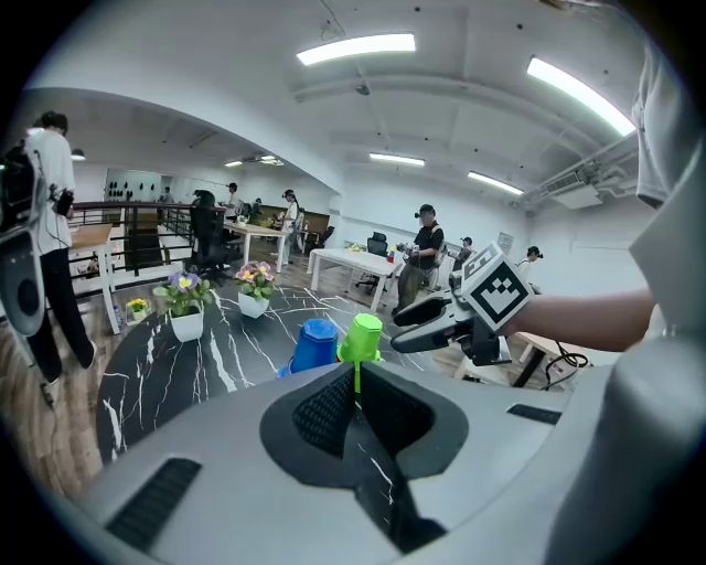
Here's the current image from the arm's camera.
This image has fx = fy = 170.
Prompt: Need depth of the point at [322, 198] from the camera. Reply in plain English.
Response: About 4.69 meters from the camera.

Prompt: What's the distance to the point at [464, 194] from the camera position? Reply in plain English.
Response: Roughly 3.68 meters.

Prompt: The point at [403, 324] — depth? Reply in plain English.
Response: That's 0.29 meters.

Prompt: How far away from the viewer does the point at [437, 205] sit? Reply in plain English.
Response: About 3.98 meters from the camera.

